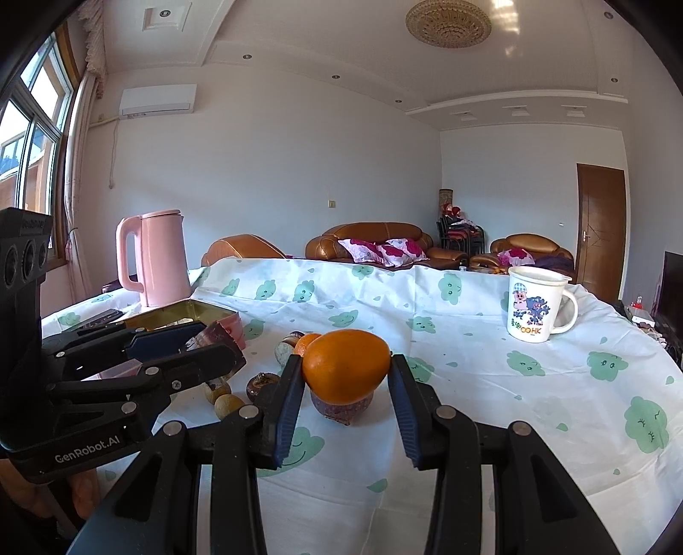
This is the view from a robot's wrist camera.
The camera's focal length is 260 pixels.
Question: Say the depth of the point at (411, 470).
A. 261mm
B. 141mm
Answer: B.

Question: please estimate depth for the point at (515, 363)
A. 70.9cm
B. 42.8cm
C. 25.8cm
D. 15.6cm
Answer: C.

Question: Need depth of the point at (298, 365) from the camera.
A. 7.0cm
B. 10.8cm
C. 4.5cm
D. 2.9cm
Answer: B.

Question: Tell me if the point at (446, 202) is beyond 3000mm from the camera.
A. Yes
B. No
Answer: A.

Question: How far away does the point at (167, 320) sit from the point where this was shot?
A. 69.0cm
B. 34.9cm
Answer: B.

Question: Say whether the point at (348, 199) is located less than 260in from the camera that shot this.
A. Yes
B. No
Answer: A.

